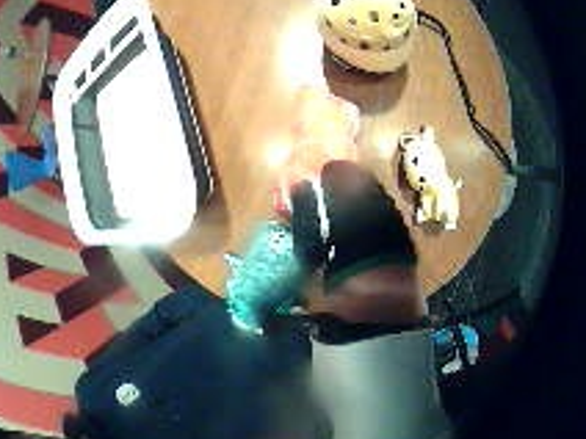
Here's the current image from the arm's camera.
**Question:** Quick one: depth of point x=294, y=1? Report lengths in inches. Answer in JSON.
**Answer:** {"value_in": 8.9}

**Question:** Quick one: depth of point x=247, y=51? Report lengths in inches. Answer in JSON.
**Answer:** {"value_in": 10.1}

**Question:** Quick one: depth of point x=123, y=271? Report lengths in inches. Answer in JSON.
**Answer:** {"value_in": 55.9}

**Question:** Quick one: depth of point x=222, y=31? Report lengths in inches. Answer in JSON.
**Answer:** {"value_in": 9.7}

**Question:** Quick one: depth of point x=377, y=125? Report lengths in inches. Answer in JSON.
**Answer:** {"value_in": 10.9}

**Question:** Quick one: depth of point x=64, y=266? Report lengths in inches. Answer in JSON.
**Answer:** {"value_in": 39.7}

